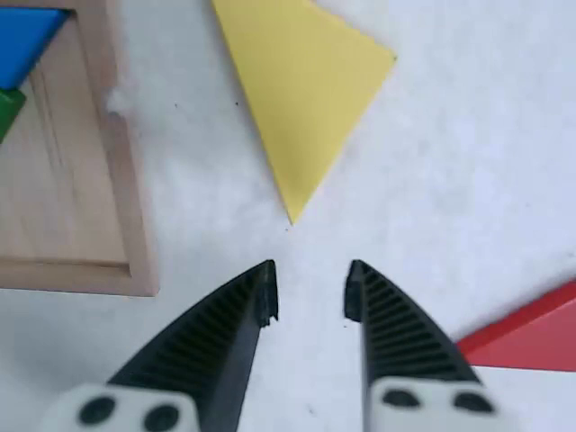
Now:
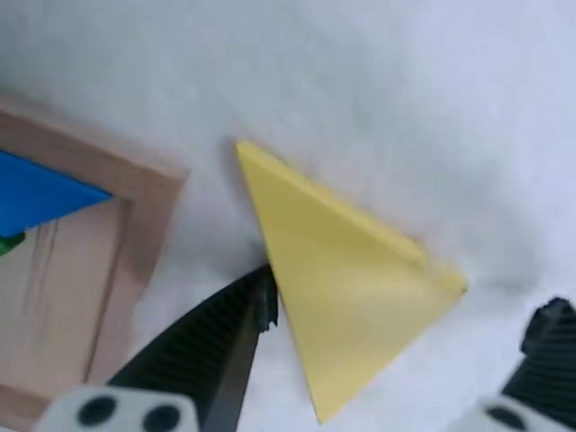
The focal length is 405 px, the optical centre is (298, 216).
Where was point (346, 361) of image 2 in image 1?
[309, 116]
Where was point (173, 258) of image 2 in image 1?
[132, 68]
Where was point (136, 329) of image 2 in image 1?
[134, 154]
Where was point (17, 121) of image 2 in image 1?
out of view
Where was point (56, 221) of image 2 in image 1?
[40, 67]
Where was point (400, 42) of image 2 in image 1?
out of view
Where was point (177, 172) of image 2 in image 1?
out of view
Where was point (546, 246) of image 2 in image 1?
out of view
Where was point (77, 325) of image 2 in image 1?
[91, 168]
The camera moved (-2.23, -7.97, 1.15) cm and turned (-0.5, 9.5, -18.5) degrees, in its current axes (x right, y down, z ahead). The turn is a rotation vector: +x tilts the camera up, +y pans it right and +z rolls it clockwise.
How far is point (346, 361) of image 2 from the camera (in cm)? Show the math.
Match in image 1: (309, 116)
Lens distortion: small
With the camera's turn undone = (309, 116) rotated by (0.5, -9.5, 18.5) degrees = (275, 110)
Parallax in y = 110 - 361 = -251 px
Pixels from centre = 110 - 216 = -106 px
Depth = (focal length * move down - pixels from centre * move ahead) / parallax = (405 * (-7.97) - (-106) * 1.15) / (-251) = (-3227.85 - (-121.9)) / (-251) = -3105.95 / (-251) = 12.4 cm
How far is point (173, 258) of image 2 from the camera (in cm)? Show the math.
Match in image 1: (132, 68)
Lens distortion: small
With the camera's turn undone = (132, 68) rotated by (0.5, -9.5, 18.5) degrees = (111, -7)
Parallax in y = -7 - 258 = -265 px
Pixels from centre = -7 - 216 = -223 px
Depth = (focal length * move down - pixels from centre * move ahead) / parallax = (405 * (-7.97) - (-223) * 1.15) / (-265) = (-3227.85 - (-256.45)) / (-265) = -2971.4 / (-265) = 11.2 cm
